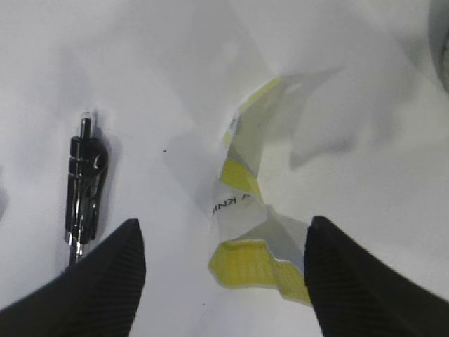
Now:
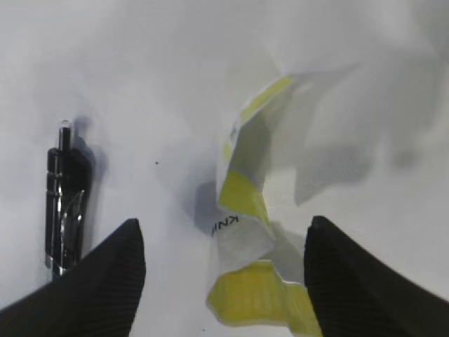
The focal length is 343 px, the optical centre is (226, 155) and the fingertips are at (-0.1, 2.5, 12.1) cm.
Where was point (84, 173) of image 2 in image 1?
[101, 158]
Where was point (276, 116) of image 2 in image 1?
[270, 110]
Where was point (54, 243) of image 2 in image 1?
[73, 219]
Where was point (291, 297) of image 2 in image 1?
[282, 270]
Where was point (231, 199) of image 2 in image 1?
[229, 182]
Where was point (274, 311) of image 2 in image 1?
[267, 277]
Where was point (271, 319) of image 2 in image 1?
[263, 283]
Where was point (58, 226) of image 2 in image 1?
[77, 205]
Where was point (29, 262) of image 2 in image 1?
[49, 235]
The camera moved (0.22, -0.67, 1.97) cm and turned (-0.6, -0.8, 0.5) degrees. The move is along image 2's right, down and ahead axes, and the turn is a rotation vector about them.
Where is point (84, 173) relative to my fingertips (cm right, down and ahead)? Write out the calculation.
In image 1: (101, 158)
Lens distortion: small
Without the rotation = (101, 158) rotated by (0.6, 0.8, -0.5) degrees = (106, 155)
Disparity in x = 106 − 84 = 22 px
Pixels from centre = 106 − 226 = -120 px
Depth = (focal length × move right − pixels from centre × move ahead) / disparity = (343 × 0.22 − (-120) × 1.97) / 22 = (75.46 − (-236.4)) / 22 = 311.86 / 22 = 14.2 cm
Right of the camera = (x − centre x) × depth / focal length = (84 − 226) × 14.2 / 343 = -5.9 cm
Down from the camera = (y − centre y) × depth / focal length = (173 − 155) × 14.2 / 343 = 0.7 cm
From the fingertips = (right, down, depth) − fingertips = (-5.9, 0.7, 14.2) − (-0.1, 2.5, 12.1) = (-5.8, -1.8, 2.1) cm
Between the fingers? no
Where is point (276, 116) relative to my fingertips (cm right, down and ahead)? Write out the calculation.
In image 1: (270, 110)
Lens distortion: small
Without the rotation = (270, 110) rotated by (0.6, 0.8, -0.5) degrees = (275, 106)
Disparity in y = 106 − 116 = -10 px
Pixels from centre = 106 − 155 = -49 px
Depth = (focal length × move down − pixels from centre × move ahead) / disparity = (343 × (-0.67) − (-49) × 1.97) / (-10) = (-229.81 − (-96.53)) / (-10) = -133.28 / (-10) = 13.3 cm
Right of the camera = (x − centre x) × depth / focal length = (276 − 226) × 13.3 / 343 = 1.9 cm
Down from the camera = (y − centre y) × depth / focal length = (116 − 155) × 13.3 / 343 = -1.5 cm
From the fingertips = (right, down, depth) − fingertips = (1.9, -1.5, 13.3) − (-0.1, 2.5, 12.1) = (2.0, -4.0, 1.2) cm
Between the fingers? no
